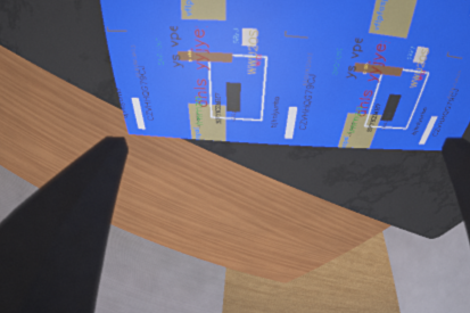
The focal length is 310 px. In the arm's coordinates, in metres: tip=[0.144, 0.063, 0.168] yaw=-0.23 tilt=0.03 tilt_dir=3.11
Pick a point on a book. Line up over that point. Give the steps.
Book: at (299, 2)
Spot straight below the gripper: (281, 23)
Offset right in the image ≈ 0.008 m
Offset up in the image ≈ 0.011 m
Image right, in the arm's axes = (cos(yaw), sin(yaw)) = (cos(-0.23), sin(-0.23)) = (0.974, -0.228)
Image up, in the arm's axes = (-sin(yaw), cos(yaw)) = (0.228, 0.974)
Move = offset right · image right + offset up · image up = 0.008 · (0.974, -0.228) + 0.011 · (0.228, 0.974) = (0.010, 0.009) m
Target = tip + move = (0.144, 0.063) + (0.010, 0.009) = (0.154, 0.072) m
Distance to move = √(0.010² + 0.009²) = 0.013 m
Already lined up (within 0.02 m)? 0.013 < 0.02, so yes
